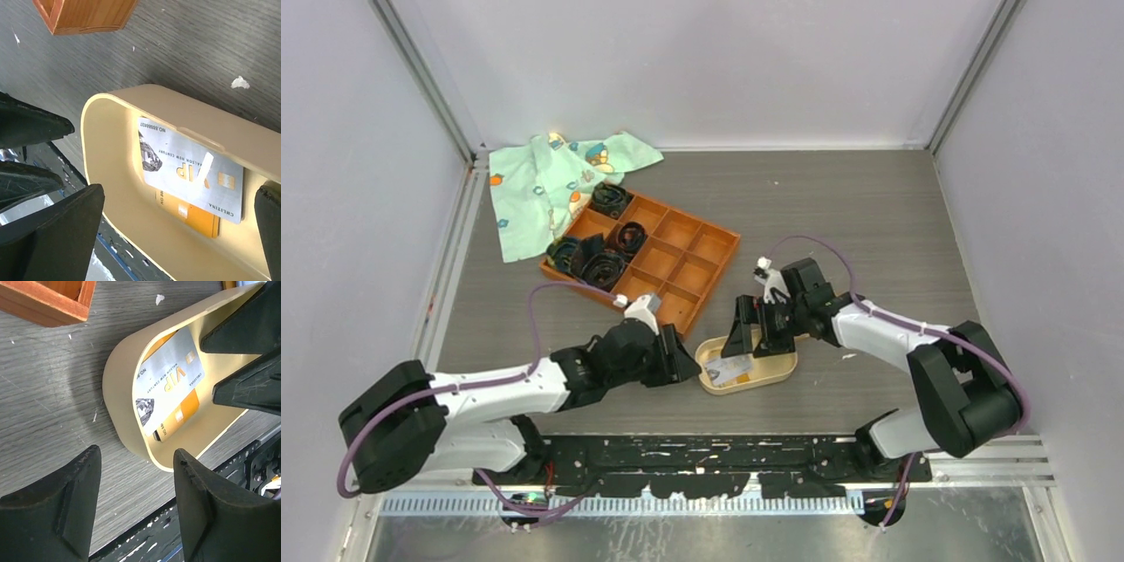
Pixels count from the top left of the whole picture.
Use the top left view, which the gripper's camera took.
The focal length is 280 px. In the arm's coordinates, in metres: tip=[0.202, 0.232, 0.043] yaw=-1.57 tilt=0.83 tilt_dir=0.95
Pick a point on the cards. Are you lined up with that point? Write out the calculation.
Cards: pixel (177, 208)
Where the gripper would land if it went straight down: (208, 172)
Gap right in the picture ≈ -0.028 m
Gap up in the picture ≈ -0.042 m
Picture right, in the arm's axes = (cos(yaw), sin(yaw)) = (cos(-1.57), sin(-1.57)) = (0.001, -1.000)
Picture up, in the arm's axes = (-sin(yaw), cos(yaw)) = (1.000, 0.001)
Move = gap right * picture right + gap up * picture up = -0.028 * (0.001, -1.000) + (-0.042) * (1.000, 0.001) = (-0.042, 0.028) m
Goal = tip + move = (0.202, 0.232) + (-0.042, 0.028) = (0.160, 0.260) m
Distance to move = sqrt((-0.042)^2 + 0.028^2) = 0.050 m
Lined up (within 0.02 m)? 0.050 >= 0.02, so no
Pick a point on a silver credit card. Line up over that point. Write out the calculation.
Silver credit card: pixel (190, 168)
Where the gripper would land if it went straight down: (208, 172)
Gap right in the picture ≈ -0.013 m
Gap up in the picture ≈ -0.002 m
Picture right, in the arm's axes = (cos(yaw), sin(yaw)) = (cos(-1.57), sin(-1.57)) = (0.001, -1.000)
Picture up, in the arm's axes = (-sin(yaw), cos(yaw)) = (1.000, 0.001)
Move = gap right * picture right + gap up * picture up = -0.013 * (0.001, -1.000) + (-0.002) * (1.000, 0.001) = (-0.002, 0.013) m
Goal = tip + move = (0.202, 0.232) + (-0.002, 0.013) = (0.200, 0.245) m
Distance to move = sqrt((-0.002)^2 + 0.013^2) = 0.013 m
Lined up before moving (within 0.02 m)? 0.013 < 0.02, so yes
